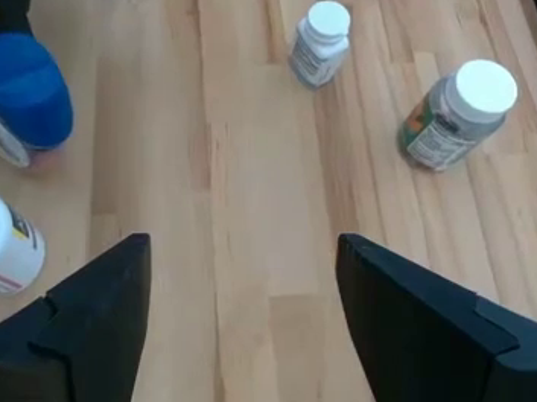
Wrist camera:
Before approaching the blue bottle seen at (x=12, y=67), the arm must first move 4.2 in to the left and 0.6 in up.
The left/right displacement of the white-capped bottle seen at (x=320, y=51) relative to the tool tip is 3.9 in to the right.
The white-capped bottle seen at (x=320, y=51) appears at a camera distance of 18.5 in.
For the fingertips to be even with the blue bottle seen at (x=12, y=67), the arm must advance 6.0 in.
